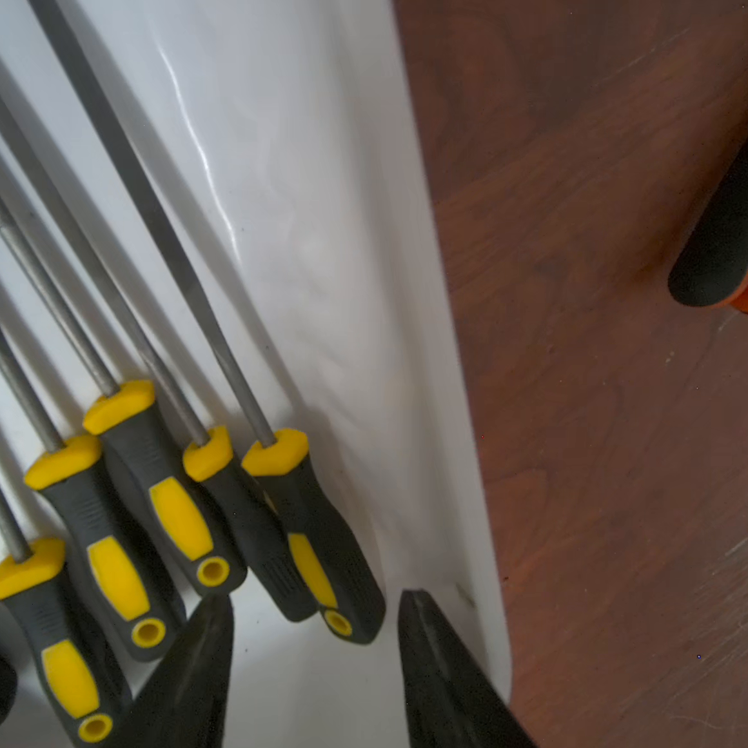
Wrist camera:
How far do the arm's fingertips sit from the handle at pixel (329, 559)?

approx. 0.022 meters

